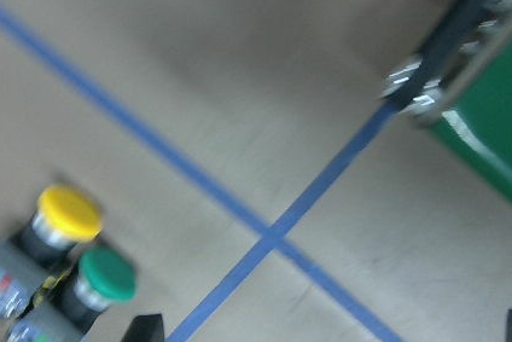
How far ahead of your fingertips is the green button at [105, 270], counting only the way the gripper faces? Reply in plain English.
Something like 16.1 centimeters.
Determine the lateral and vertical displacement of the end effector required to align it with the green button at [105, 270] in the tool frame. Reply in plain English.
You'd move 11.9 centimeters to the left and 4.6 centimeters down.
